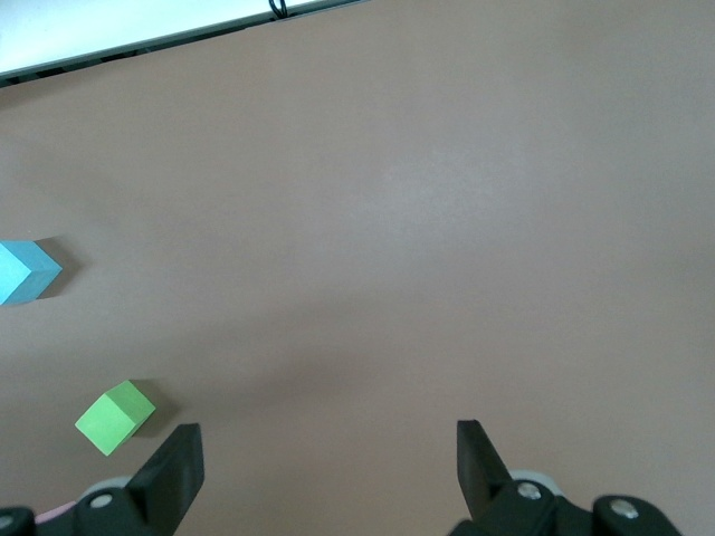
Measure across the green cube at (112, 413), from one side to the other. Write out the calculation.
Actual size: about 6.5 cm
Edges: (98, 399), (133, 434)
Size in pixels = sqrt((133 - 98)^2 + (434 - 399)^2) = 49 px
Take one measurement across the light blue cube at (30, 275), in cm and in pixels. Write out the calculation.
Actual size: about 8.2 cm
Edges: (30, 241), (30, 300)
Size in pixels = 300 - 241 = 59 px
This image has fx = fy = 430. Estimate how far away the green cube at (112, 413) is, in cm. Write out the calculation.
Distance from the camera = focal length * actual size / size in pixels = 430 * 6.5 / 49 = 57.0 cm
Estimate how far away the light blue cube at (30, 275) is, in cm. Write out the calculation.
Distance from the camera = focal length * actual size / size in pixels = 430 * 8.2 / 59 = 59.8 cm
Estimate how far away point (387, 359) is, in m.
0.61
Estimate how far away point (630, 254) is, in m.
0.60
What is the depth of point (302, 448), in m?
0.62
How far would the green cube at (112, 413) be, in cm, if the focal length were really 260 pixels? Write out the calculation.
Distance from the camera = focal length * actual size / size in pixels = 260 * 6.5 / 49 = 34.5 cm
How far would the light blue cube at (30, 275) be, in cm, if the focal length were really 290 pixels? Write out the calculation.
Distance from the camera = focal length * actual size / size in pixels = 290 * 8.2 / 59 = 40.3 cm
